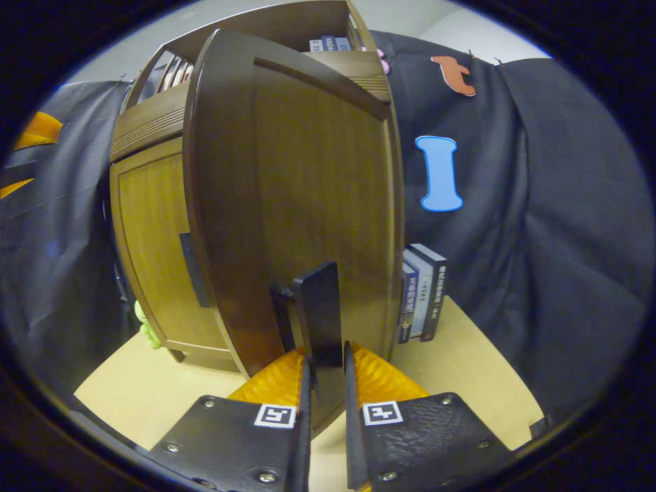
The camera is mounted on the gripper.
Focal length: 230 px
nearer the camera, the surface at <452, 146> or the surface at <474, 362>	the surface at <474, 362>
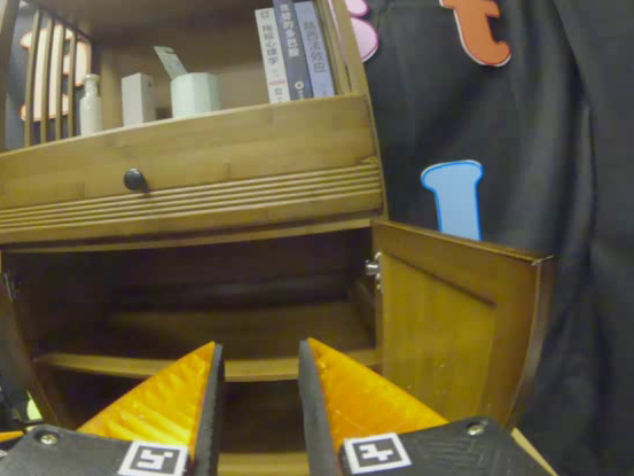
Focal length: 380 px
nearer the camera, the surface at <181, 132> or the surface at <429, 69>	the surface at <181, 132>
